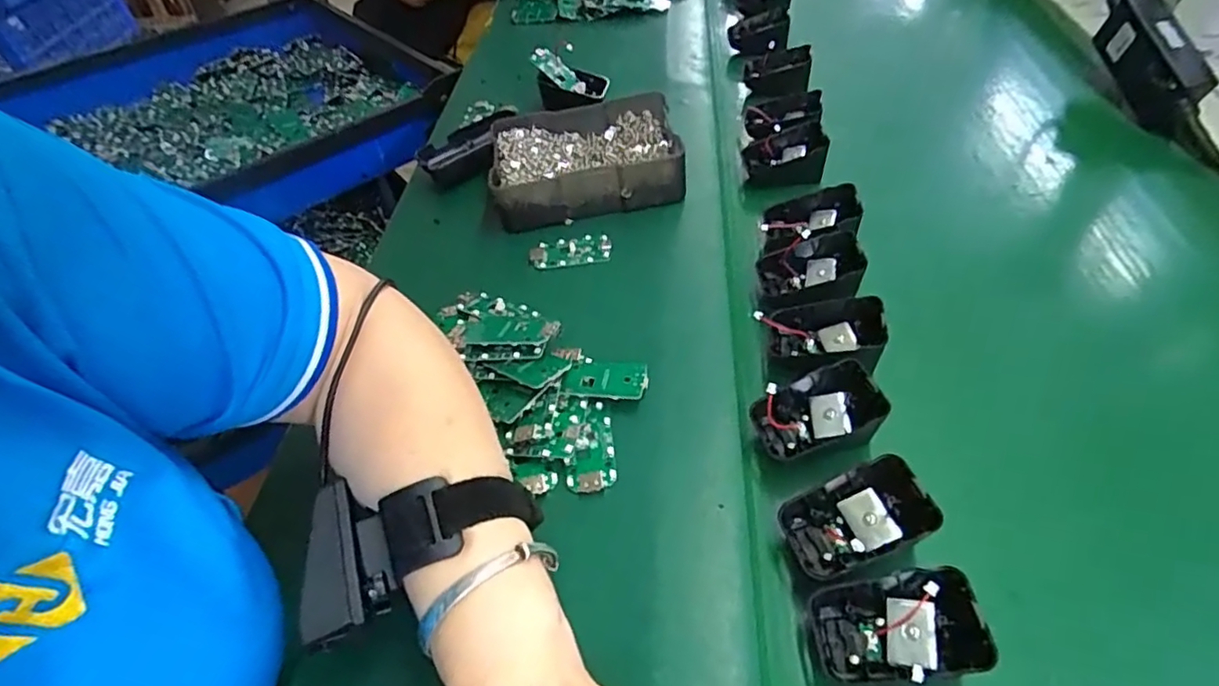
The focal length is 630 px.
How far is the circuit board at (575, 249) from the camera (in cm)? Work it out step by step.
Endpoints: (528, 257), (612, 245)
True span ~ 6.8 cm
Span in pixels = sqrt((612 - 528)**2 + (257 - 245)**2) = 85 px
Depth = focal length * true span / span in pixels = 630 * 6.8 / 85 = 50.4 cm
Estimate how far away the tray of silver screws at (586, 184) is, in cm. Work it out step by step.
Endpoints: (487, 181), (683, 145)
True span ~ 17.7 cm
Span in pixels = sqrt((683 - 487)**2 + (181 - 145)**2) = 199 px
Depth = focal length * true span / span in pixels = 630 * 17.7 / 199 = 56.0 cm
